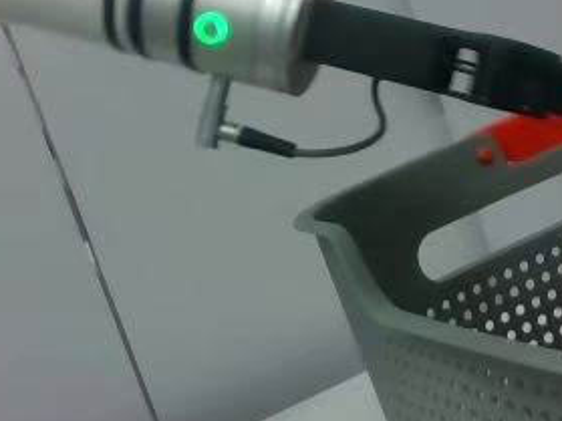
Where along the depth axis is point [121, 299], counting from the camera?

About 97.0 centimeters from the camera.

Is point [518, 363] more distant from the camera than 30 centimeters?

Yep.

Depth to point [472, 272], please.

Estimated at 63.9 centimeters.

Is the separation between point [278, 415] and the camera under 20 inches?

Nope.

